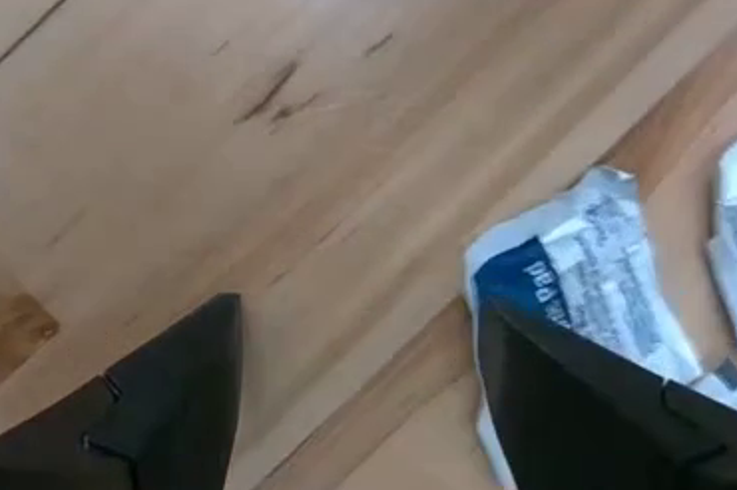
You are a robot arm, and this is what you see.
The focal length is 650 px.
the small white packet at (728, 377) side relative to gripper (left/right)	Right
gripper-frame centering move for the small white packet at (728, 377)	7.7 centimetres to the right, 2.1 centimetres down
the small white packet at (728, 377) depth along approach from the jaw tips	1.5 centimetres
